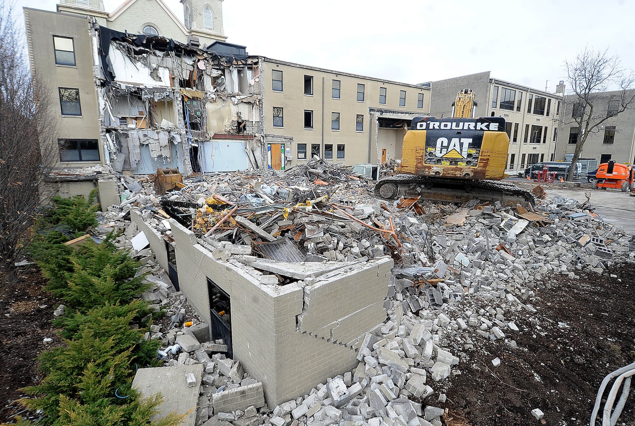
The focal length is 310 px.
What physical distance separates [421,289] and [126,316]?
233 inches

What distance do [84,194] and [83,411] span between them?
15.1 metres

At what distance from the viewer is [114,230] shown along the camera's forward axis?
1215cm

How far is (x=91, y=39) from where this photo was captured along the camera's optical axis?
63.0 feet

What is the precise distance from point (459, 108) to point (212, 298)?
1233 cm

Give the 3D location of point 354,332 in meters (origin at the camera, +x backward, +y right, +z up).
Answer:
(-5.16, 0.61, -1.98)

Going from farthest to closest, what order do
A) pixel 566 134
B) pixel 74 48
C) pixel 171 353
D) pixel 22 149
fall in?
pixel 566 134 > pixel 74 48 > pixel 22 149 > pixel 171 353

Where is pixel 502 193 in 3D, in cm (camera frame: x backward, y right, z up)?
(-1261, 746, 78)

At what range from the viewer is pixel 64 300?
7.73m

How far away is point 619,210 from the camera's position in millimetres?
14922

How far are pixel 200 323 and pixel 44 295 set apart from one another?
500cm

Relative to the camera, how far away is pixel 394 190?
15.4m

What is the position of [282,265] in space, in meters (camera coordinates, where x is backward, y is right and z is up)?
(-5.13, -0.57, -0.87)

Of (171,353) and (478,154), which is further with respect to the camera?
(478,154)

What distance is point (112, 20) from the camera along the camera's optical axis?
84.6 feet

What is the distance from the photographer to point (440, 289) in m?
6.92

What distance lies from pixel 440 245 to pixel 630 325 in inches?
162

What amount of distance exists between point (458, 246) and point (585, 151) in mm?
46037

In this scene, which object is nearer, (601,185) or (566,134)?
(601,185)

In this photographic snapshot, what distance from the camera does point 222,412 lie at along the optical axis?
4.17 meters

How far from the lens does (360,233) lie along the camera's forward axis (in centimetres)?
768

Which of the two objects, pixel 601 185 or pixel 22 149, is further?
pixel 601 185

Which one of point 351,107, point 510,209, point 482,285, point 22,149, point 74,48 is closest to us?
point 482,285
